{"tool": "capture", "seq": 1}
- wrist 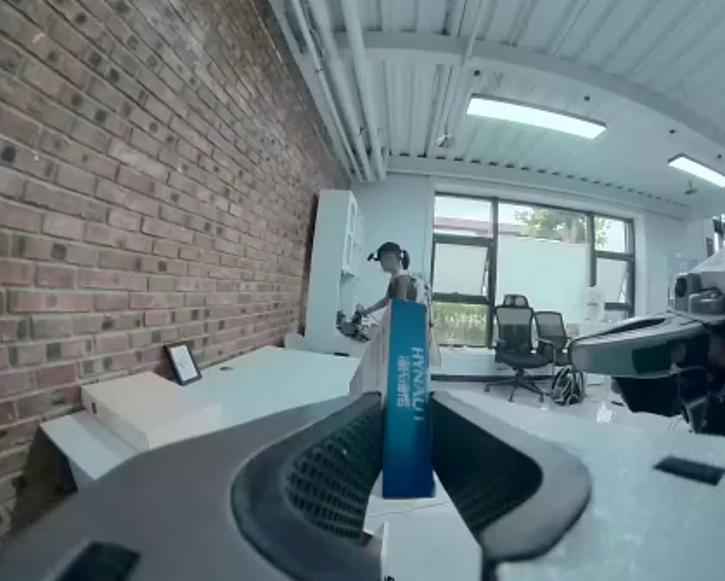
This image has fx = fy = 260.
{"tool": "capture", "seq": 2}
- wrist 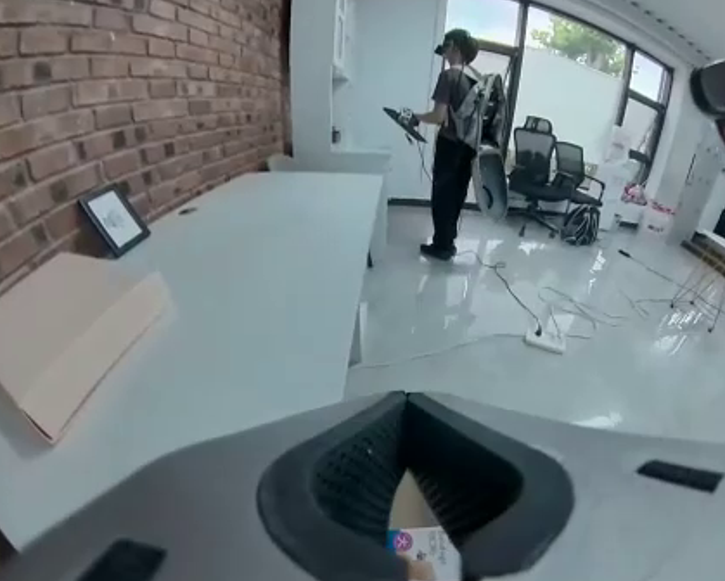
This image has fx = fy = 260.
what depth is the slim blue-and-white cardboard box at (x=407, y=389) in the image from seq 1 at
0.10 m
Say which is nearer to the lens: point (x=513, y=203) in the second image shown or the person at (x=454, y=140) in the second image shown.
the person at (x=454, y=140) in the second image shown
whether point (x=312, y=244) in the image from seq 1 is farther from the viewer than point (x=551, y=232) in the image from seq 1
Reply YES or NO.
NO
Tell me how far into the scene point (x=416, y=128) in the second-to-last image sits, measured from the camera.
2.51 m
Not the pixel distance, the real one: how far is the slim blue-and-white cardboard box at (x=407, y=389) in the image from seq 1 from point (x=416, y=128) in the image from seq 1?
3.07 m
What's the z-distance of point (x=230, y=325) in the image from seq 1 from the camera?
1.22 m
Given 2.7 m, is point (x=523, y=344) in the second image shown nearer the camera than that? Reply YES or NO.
YES
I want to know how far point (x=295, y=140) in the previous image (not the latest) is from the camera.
1.58 m
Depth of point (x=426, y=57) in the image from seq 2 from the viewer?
1.89 m
